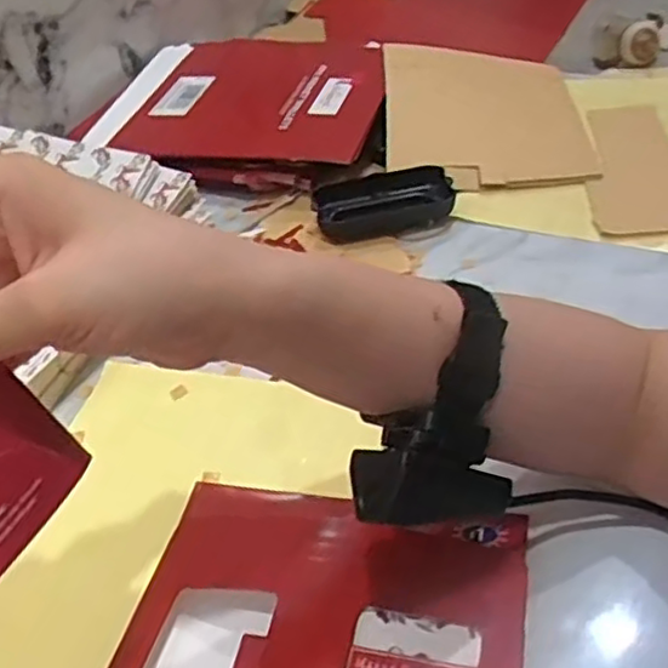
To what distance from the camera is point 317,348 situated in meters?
0.301

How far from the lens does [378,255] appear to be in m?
0.592

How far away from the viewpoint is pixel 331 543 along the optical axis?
405mm

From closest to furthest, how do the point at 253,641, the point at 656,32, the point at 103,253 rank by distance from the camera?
1. the point at 103,253
2. the point at 253,641
3. the point at 656,32

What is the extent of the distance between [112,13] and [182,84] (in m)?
0.099

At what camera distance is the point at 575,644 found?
0.368 m

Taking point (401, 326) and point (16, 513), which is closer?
point (16, 513)

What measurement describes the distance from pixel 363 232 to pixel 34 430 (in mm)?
358

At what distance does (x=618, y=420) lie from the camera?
1.209 ft

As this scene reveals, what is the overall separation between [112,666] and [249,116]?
68.1 cm

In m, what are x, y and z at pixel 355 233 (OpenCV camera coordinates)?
(0.017, -0.079, 0.602)

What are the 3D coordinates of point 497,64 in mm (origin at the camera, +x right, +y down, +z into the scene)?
(157, -259, 724)

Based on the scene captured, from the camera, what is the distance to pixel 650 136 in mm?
713

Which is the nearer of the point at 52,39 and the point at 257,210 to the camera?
the point at 257,210

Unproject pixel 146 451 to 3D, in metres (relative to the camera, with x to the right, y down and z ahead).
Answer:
(-0.108, 0.068, 0.462)

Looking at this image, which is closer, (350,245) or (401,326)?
(401,326)

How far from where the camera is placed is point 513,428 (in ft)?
1.219

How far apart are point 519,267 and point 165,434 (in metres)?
0.279

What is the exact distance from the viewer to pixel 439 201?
23.61 inches

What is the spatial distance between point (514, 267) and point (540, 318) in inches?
8.09

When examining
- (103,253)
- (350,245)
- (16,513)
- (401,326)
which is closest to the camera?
(103,253)

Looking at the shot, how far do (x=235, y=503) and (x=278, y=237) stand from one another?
0.831 feet

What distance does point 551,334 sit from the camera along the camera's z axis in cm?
36.9
